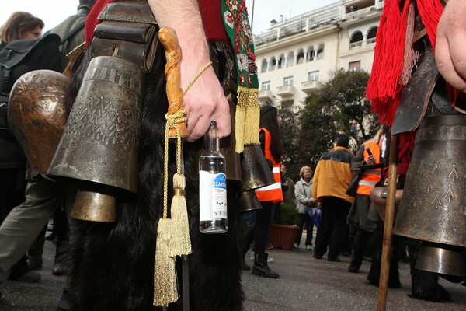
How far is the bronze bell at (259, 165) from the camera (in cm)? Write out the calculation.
Edge pixels: (255, 144), (255, 189)
Real size ≈ 17.7 cm
Apparent size = 189 - 144 = 45 px
Focal length ≈ 420 px
Distance from the camera = focal length · real size / apparent size = 420 · 17.7 / 45 = 165.2 cm
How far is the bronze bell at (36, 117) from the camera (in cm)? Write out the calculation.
Edge pixels: (63, 73), (30, 173)
Real size ≈ 37.4 cm
Apparent size = √((63 - 30)² + (173 - 73)²) = 105 px
Distance from the camera = focal length · real size / apparent size = 420 · 37.4 / 105 = 149.6 cm
